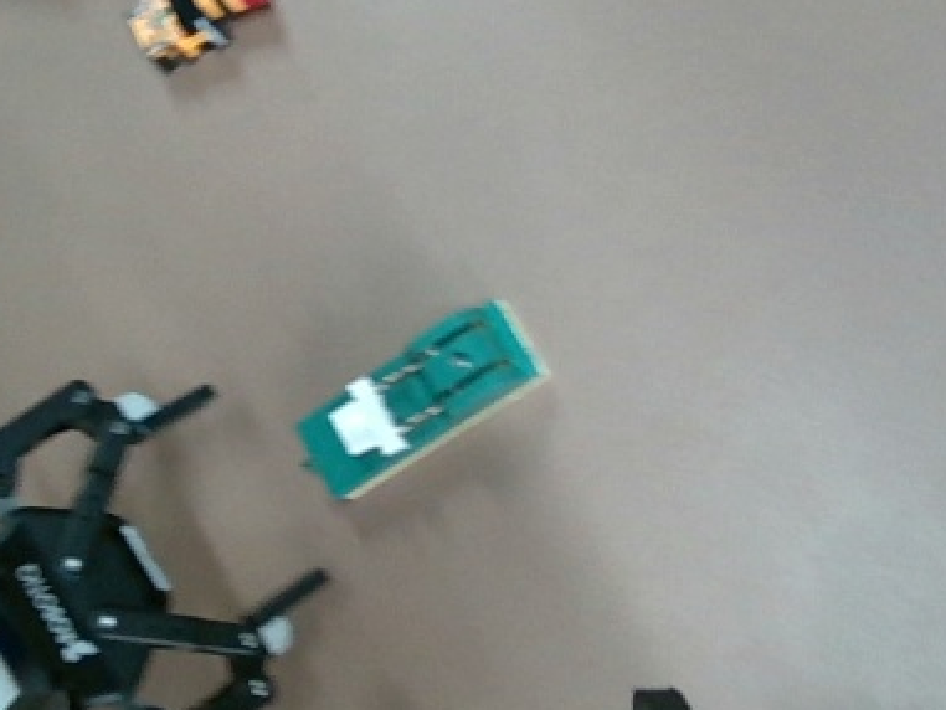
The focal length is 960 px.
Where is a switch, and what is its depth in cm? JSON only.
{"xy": [425, 400], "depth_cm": 45.9}
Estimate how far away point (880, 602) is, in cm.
43.2
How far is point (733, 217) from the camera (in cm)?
46.7
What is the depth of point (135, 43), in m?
0.56
